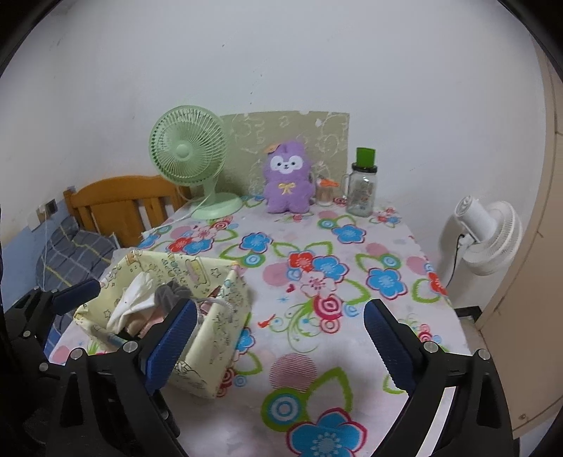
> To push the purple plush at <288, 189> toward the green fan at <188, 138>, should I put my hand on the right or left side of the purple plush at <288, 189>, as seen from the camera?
right
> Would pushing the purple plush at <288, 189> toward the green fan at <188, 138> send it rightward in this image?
no
